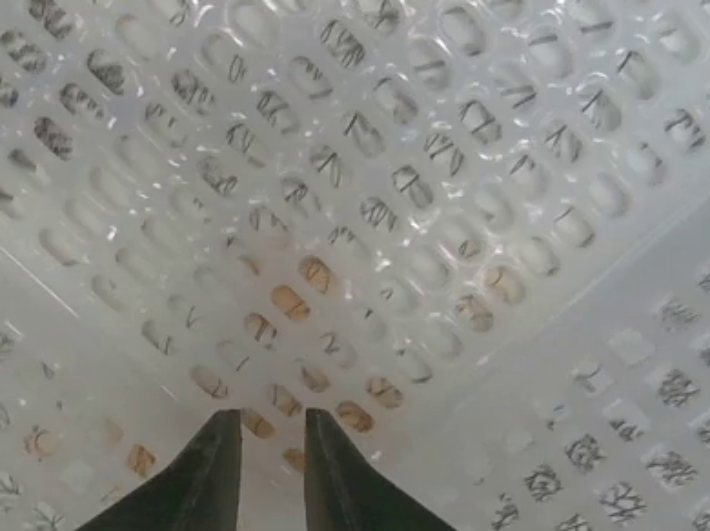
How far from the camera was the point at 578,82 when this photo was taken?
16.9 centimetres

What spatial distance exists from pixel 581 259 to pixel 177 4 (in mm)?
112

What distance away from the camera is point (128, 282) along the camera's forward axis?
0.18 meters

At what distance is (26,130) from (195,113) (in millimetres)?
41

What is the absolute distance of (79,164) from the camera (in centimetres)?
17.2

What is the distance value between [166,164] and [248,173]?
20mm

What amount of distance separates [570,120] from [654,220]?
0.03 metres

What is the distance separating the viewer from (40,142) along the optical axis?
6.60 inches

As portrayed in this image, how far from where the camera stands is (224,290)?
18.1cm

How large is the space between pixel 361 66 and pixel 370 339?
2.59 inches

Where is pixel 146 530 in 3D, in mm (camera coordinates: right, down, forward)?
(-24, 31, 79)

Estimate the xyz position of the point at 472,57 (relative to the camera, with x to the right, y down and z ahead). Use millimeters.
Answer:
(25, -45, 163)

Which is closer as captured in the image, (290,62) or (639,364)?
(290,62)

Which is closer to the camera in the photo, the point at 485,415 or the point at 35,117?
the point at 35,117

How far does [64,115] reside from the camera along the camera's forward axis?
0.17 metres

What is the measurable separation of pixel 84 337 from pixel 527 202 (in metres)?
0.12

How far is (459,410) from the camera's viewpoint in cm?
19.1

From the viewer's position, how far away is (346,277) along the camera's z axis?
180mm

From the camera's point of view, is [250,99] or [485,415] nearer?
[250,99]

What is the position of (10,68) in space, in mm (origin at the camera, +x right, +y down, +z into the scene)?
(-78, -45, 158)

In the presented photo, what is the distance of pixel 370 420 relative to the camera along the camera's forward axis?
190 millimetres
